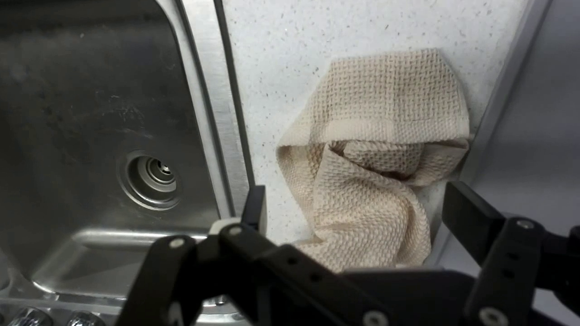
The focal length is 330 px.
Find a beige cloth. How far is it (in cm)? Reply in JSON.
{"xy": [373, 141], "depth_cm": 26.5}
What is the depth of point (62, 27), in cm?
43.9
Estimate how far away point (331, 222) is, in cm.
30.0
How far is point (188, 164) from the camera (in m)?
0.522
